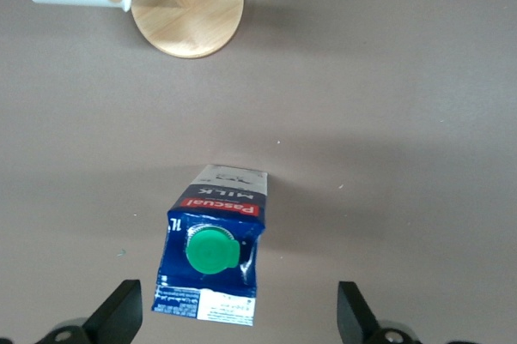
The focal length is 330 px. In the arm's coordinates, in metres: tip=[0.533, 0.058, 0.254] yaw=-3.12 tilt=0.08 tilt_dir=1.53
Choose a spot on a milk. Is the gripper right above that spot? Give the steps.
Milk: at (213, 253)
Where the gripper would land: (245, 249)
Offset right in the image ~ -0.022 m
Offset up in the image ~ -0.001 m
Image right, in the arm's axes = (cos(yaw), sin(yaw)) = (cos(-3.12), sin(-3.12)) = (-1.000, -0.022)
Image up, in the arm's axes = (-sin(yaw), cos(yaw)) = (0.022, -1.000)
Move = offset right * image right + offset up * image up = -0.022 * (-1.000, -0.022) + (-0.001) * (0.022, -1.000) = (0.022, 0.001) m
New position = tip + move = (0.533, 0.058) + (0.022, 0.001) = (0.555, 0.059) m
Distance to move = sqrt(0.022**2 + 0.001**2) = 0.022 m
Lined up (within 0.02 m)? 0.022 >= 0.02, so no
